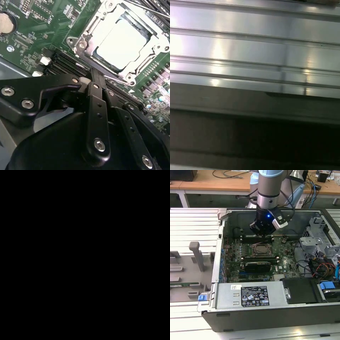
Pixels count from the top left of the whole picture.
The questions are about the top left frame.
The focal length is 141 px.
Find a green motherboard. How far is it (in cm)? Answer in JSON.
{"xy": [46, 24], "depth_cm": 15.0}
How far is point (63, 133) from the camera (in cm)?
6.9
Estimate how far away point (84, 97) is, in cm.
11.2
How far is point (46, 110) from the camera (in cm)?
10.1
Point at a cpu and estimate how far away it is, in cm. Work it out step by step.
Pixel: (122, 40)
Opposite edges: (109, 63), (135, 29)
Size in pixels = √((135 − 109)² + (63 − 29)²) = 43 px
True size ≈ 4.5 cm
Depth = focal length × true size / size in pixels = 141 × 4.5 / 43 = 14.8 cm
